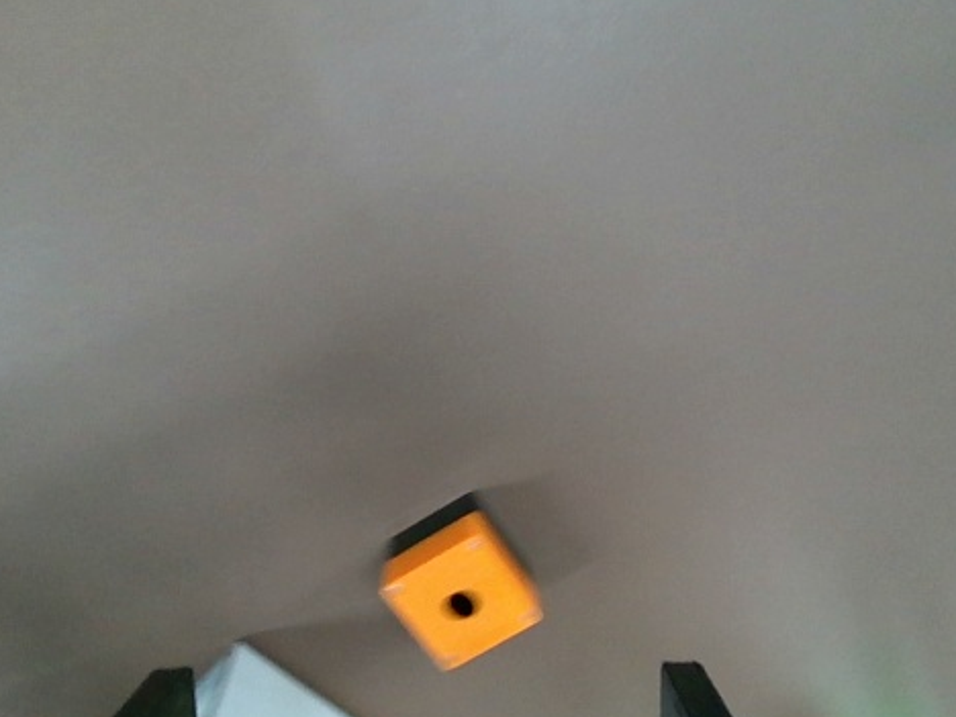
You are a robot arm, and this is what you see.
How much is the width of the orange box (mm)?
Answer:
About 83 millimeters.
